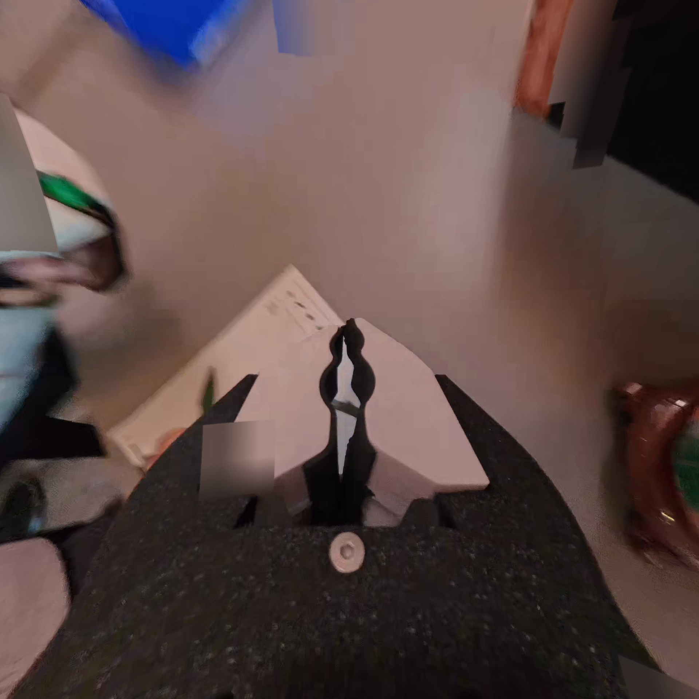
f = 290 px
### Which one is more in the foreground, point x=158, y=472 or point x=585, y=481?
point x=158, y=472

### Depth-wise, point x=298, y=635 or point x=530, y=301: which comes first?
point x=298, y=635

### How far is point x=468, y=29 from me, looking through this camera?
0.200 meters

